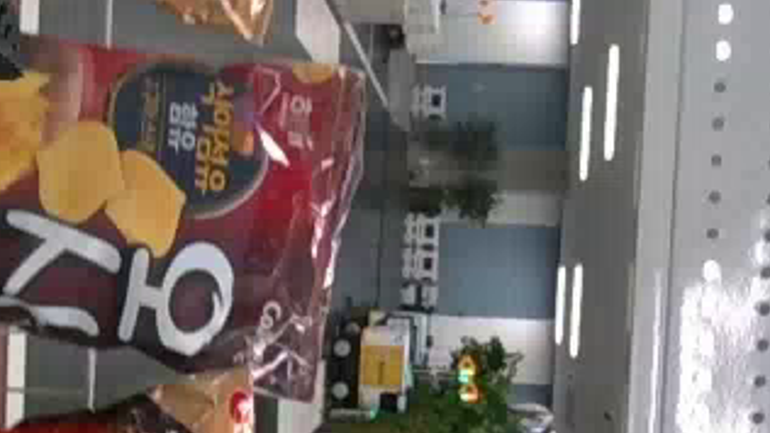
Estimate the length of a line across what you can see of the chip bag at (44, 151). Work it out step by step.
Physical size ≈ 11.5 cm
Edges: (27, 328), (55, 42)
Size in pixels = √((55 − 27)² + (328 − 42)²) = 287 px
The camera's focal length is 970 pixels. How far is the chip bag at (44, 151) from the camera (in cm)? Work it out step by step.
Distance from the camera = focal length × physical size / size in pixels = 970 × 11.5 / 287 = 38.9 cm
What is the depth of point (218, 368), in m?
0.421
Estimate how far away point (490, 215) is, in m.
7.824
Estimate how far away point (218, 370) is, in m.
0.421
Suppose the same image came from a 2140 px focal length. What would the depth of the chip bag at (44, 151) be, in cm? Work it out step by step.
Distance from the camera = focal length × physical size / size in pixels = 2140 × 11.5 / 287 = 85.7 cm
